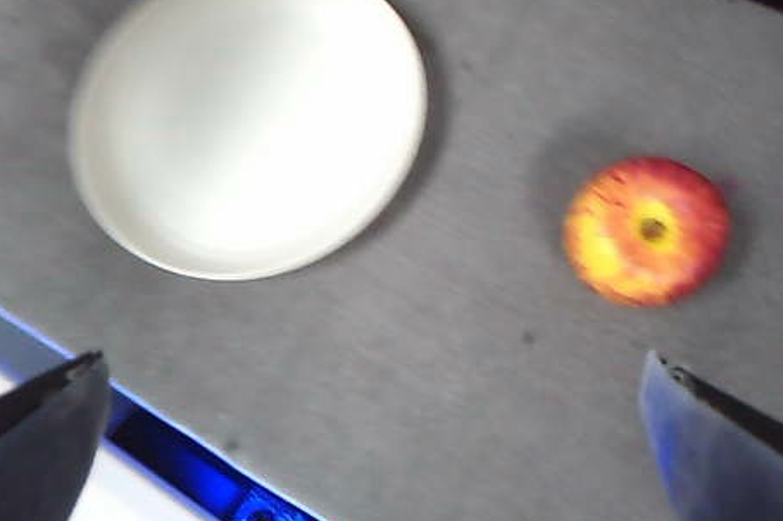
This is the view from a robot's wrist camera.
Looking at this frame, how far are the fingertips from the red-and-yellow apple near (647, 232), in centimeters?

24.6 centimeters.

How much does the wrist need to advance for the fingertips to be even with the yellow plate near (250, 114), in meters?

0.339 meters.

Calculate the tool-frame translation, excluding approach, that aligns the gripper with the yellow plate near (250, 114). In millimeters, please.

84 millimeters to the left and 34 millimeters down.

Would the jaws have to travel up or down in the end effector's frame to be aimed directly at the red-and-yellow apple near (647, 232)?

Down.

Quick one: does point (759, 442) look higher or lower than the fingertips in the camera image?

Lower.

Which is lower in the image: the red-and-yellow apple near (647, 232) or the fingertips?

The fingertips.

